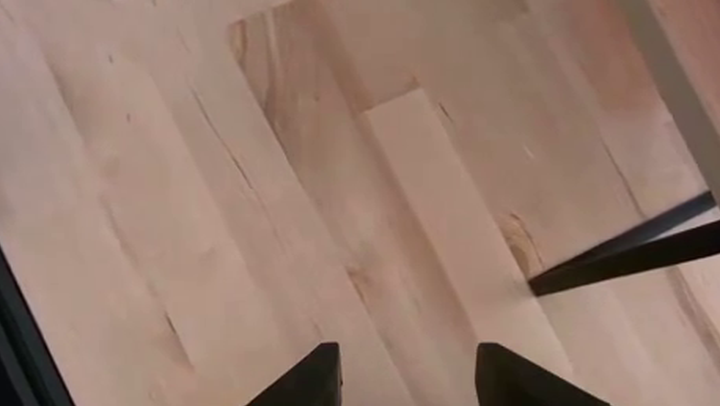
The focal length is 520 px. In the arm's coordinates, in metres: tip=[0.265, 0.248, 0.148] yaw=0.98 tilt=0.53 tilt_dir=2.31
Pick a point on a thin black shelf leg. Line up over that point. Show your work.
Thin black shelf leg: at (686, 238)
Where the gripper would land: (343, 355)
Error right in the image ≈ 0.114 m
Error up in the image ≈ 0.043 m
Image right, in the arm's axes = (cos(yaw), sin(yaw)) = (cos(0.98), sin(0.98)) = (0.557, 0.830)
Image up, in the arm's axes = (-sin(yaw), cos(yaw)) = (-0.830, 0.557)
Move = error right × image right + error up × image up = 0.114 × (0.557, 0.830) + 0.043 × (-0.830, 0.557) = (0.028, 0.119) m
Goal = tip + move = (0.265, 0.248) + (0.028, 0.119) = (0.293, 0.367) m
Length of the move = √(0.028² + 0.119²) = 0.122 m
Lined up to begin with (within 0.02 m)? 0.122 ≥ 0.02, so no
